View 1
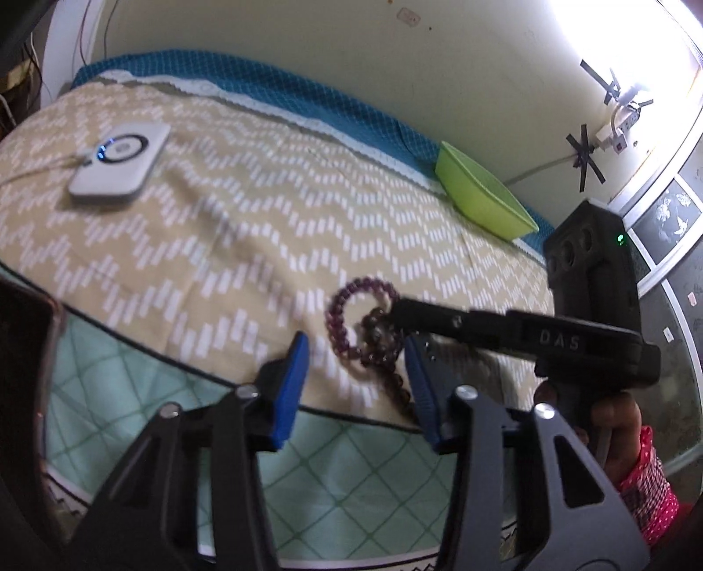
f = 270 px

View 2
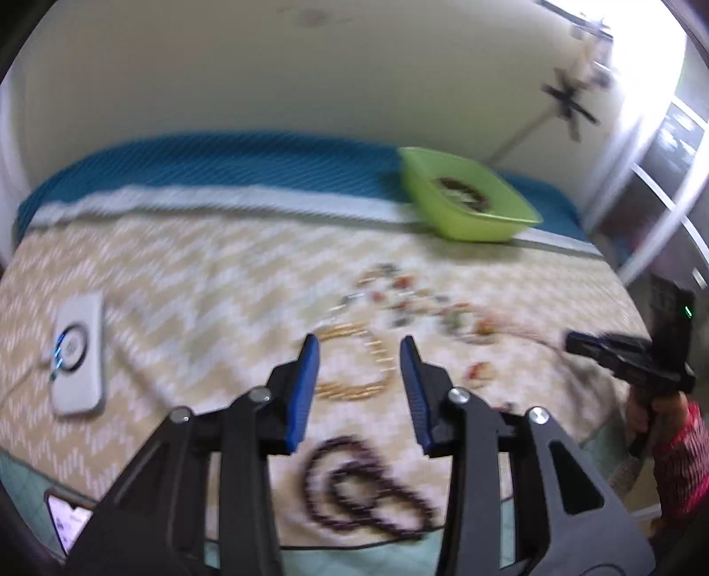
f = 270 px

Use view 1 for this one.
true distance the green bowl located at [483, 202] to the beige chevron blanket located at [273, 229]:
27 cm
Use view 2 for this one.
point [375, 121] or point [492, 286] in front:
Point [492, 286]
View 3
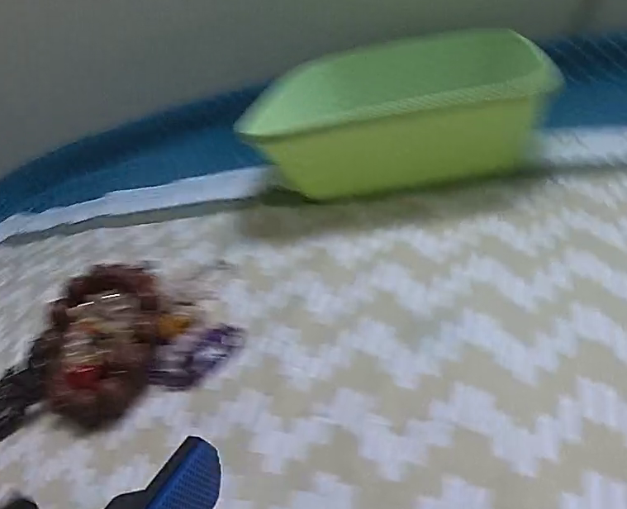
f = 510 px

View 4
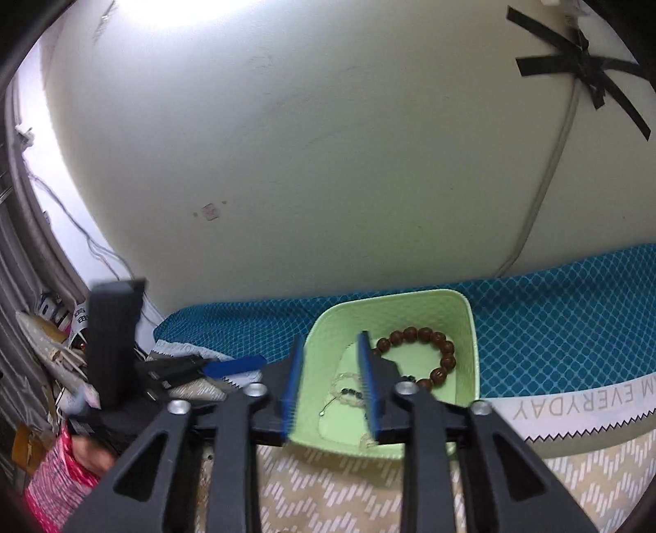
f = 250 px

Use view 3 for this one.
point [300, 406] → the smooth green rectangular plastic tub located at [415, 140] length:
14 cm
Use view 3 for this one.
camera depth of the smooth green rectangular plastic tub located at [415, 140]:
25 cm
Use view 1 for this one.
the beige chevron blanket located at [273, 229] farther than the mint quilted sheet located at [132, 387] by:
9 cm
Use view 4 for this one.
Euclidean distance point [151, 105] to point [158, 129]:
4 cm
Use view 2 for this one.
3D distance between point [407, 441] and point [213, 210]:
27 cm
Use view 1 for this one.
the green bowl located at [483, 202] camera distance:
31 cm
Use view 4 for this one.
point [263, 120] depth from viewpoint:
22 cm
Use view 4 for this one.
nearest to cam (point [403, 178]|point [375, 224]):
Point [403, 178]
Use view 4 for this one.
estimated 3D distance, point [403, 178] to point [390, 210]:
4 cm
